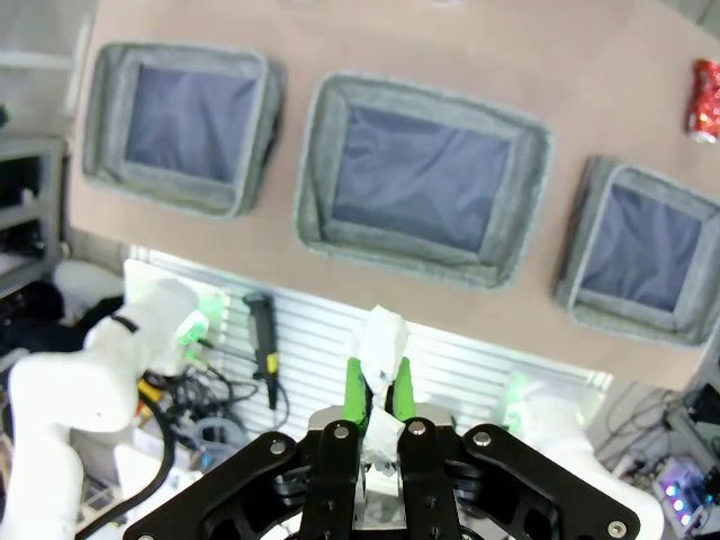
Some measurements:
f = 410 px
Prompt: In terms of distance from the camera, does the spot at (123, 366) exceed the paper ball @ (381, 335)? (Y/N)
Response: Y

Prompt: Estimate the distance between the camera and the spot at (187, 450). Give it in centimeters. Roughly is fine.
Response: Estimated at 97 cm.

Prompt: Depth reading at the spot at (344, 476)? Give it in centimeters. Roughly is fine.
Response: It's roughly 9 cm from the lens.

